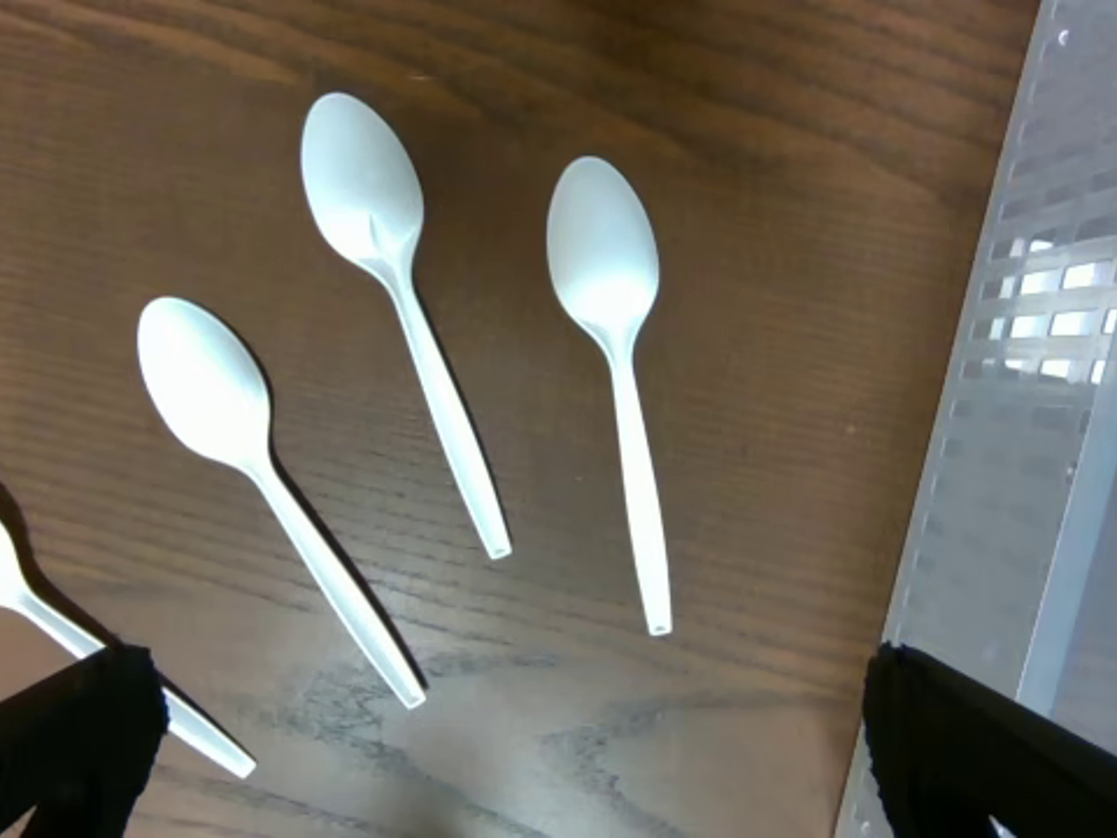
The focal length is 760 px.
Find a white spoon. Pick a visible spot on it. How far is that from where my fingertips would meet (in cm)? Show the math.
Where the fingertips would meet: pixel (495, 688), depth ≈ 9.5 cm
White spoon: pixel (201, 371), depth ≈ 26.0 cm
Ahead = object depth − fingertip depth = 26.0 − 9.5 = 16.5 cm
Right of the fingertips ≈ -10.3 cm
Down from the fingertips ≈ -5.1 cm
Straight-line distance = √(ahead² + right² + down²) = √(16.5² + (-10.3)² + (-5.1)²) = 20.1 cm
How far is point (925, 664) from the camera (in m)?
0.08
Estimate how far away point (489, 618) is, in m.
0.27
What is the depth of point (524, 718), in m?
0.28
